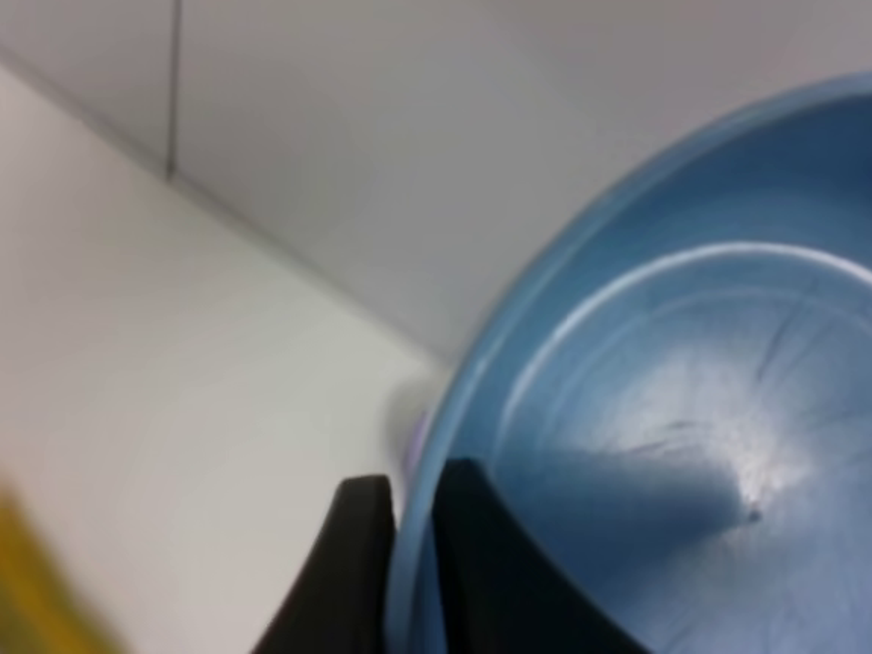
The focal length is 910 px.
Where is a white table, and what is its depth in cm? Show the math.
Position in the image: (122, 364)
Opposite edges: (33, 518), (228, 229)
Size in the image = sqrt((228 - 33)^2 + (518 - 229)^2) = 349 px
True size ≈ 22.0 cm
Distance = focal length * true size / size in the image = 910 * 22.0 / 349 = 57.4 cm
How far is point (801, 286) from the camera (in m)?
0.153
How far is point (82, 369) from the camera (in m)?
0.561
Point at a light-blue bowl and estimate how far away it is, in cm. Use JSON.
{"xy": [712, 427], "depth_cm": 15.0}
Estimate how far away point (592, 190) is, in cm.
43.5
